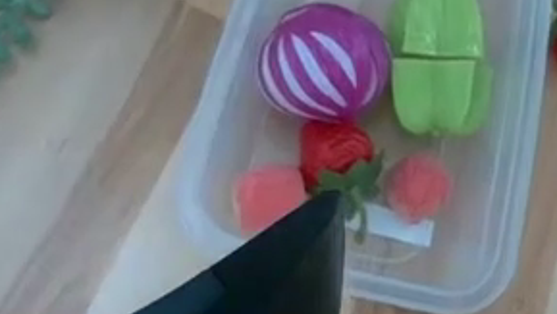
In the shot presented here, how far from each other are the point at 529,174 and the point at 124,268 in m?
0.158

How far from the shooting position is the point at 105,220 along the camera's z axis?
0.854 feet

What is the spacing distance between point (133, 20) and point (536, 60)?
17.3cm

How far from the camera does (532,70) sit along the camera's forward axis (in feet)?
0.776

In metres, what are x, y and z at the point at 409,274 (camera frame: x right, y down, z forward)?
(0.056, 0.050, 0.263)

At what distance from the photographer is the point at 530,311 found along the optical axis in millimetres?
264

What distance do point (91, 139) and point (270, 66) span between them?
8.1 cm

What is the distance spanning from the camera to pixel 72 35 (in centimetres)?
27.9

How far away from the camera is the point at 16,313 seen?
0.818 ft

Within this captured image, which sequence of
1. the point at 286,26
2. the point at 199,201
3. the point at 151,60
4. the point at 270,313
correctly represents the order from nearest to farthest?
1. the point at 270,313
2. the point at 199,201
3. the point at 286,26
4. the point at 151,60

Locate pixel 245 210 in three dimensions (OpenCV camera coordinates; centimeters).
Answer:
(-1.1, 2.0, 24.2)

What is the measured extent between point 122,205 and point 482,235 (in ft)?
0.460

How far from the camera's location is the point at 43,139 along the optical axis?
0.267m

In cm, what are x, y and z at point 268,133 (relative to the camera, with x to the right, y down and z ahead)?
(-0.3, -1.0, 27.2)

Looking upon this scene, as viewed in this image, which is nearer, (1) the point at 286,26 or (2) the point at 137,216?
(1) the point at 286,26

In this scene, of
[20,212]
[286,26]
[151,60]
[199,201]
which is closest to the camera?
[199,201]

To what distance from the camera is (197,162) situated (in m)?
0.214

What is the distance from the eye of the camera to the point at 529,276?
0.879 ft

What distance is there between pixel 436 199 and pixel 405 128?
39 mm

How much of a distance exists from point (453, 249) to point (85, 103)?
166 millimetres

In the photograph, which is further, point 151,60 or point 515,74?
point 151,60

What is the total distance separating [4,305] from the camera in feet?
0.820
